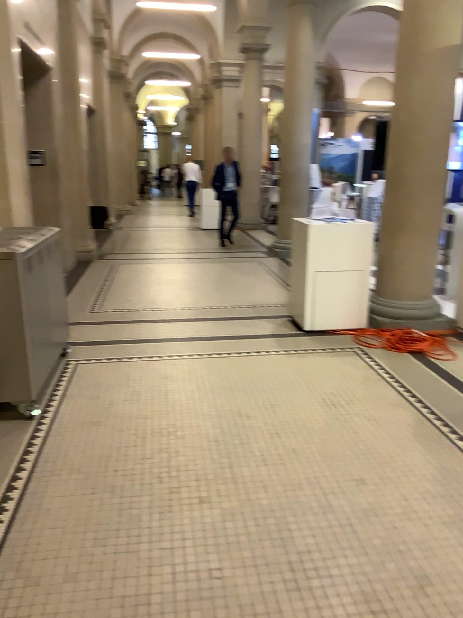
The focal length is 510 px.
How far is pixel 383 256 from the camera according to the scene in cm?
474

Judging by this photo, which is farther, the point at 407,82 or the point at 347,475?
the point at 407,82

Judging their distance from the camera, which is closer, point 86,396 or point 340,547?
point 340,547

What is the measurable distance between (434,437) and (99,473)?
1825 millimetres

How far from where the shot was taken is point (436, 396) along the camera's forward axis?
3387 millimetres

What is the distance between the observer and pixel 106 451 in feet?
8.86

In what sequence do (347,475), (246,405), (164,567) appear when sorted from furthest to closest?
1. (246,405)
2. (347,475)
3. (164,567)

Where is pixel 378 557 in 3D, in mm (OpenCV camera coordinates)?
(573, 988, 1984)

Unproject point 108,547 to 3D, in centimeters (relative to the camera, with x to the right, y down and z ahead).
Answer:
(-48, 97, 202)

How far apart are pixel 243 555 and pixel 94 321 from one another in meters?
3.25

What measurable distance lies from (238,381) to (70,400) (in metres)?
1.14

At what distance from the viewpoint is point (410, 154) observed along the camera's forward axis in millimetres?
4430

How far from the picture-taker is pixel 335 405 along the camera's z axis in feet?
10.7

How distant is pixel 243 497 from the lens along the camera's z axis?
2.34 meters

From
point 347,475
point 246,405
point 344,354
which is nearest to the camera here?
point 347,475

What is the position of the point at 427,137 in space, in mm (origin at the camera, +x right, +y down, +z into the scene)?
(1673, -1402, 4367)

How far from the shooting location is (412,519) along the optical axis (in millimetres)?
2205

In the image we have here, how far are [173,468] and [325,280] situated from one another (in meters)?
2.57

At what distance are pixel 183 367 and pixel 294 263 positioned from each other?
1643mm

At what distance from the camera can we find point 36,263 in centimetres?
340

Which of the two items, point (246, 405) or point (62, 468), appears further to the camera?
point (246, 405)

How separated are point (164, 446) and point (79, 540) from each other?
77 centimetres

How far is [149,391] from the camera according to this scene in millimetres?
3443
